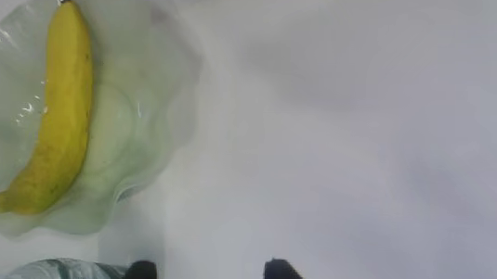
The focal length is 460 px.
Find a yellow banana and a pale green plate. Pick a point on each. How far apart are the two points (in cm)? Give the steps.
Yellow banana: at (54, 165), depth ≈ 37.2 cm
Pale green plate: at (142, 69), depth ≈ 40.7 cm
Difference in the image plane ≈ 10.9 cm
Depth difference = 40.7 − 37.2 = 3.5 cm
Total distance = √(difference in the image plane² + depth difference²) = √(10.9² + 3.5²) = 11.4 cm
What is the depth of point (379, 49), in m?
0.36
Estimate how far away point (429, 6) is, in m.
0.36
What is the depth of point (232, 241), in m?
0.36
